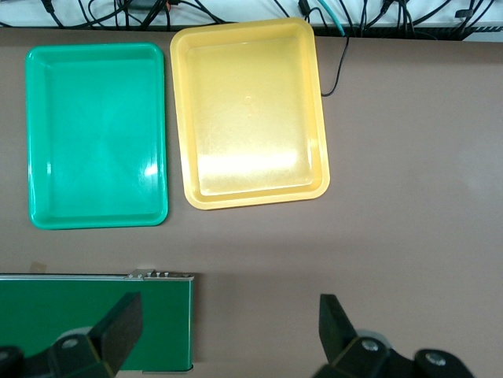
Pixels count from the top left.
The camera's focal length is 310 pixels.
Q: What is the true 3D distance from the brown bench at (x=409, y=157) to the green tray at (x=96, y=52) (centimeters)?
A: 62.5
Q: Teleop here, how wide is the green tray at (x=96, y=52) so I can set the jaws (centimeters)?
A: 25.2
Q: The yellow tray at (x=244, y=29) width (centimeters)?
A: 26.4
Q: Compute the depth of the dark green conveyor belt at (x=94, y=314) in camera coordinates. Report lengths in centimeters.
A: 50.2
